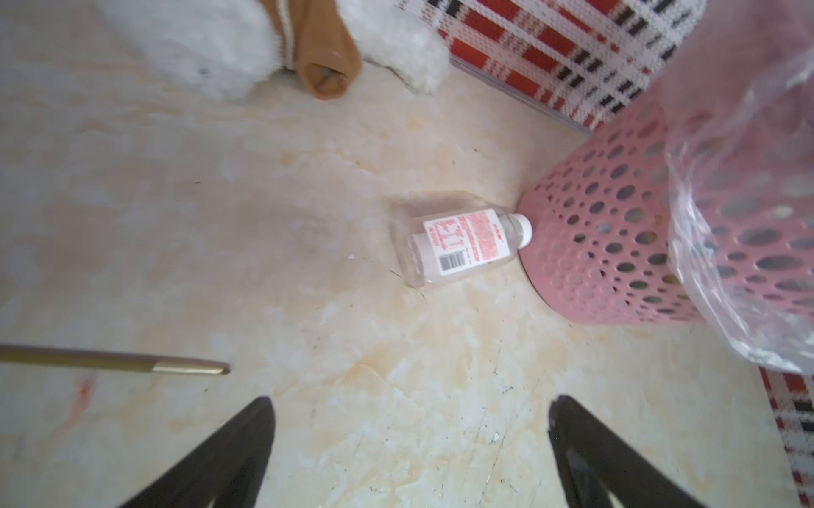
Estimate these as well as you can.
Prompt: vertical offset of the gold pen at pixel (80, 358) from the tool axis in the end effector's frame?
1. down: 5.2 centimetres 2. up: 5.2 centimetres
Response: 1.

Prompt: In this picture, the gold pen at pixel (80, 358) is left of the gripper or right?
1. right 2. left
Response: 2.

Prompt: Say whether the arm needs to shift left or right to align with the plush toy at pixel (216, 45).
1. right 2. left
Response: 2.

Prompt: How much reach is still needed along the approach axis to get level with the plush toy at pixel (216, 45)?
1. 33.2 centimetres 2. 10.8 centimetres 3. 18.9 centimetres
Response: 3.

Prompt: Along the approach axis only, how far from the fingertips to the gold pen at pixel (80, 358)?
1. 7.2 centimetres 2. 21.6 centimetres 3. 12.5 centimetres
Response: 1.

